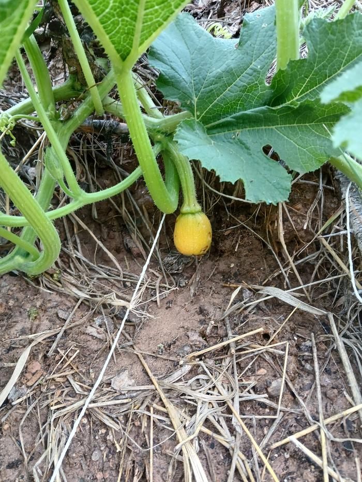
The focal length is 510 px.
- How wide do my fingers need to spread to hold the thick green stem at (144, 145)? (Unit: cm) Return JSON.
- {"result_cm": 1.6}
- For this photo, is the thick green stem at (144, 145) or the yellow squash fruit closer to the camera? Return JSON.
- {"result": "thick green stem"}
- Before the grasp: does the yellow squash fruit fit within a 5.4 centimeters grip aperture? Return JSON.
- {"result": true}
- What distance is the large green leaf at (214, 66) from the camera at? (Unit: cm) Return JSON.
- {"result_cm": 51.5}
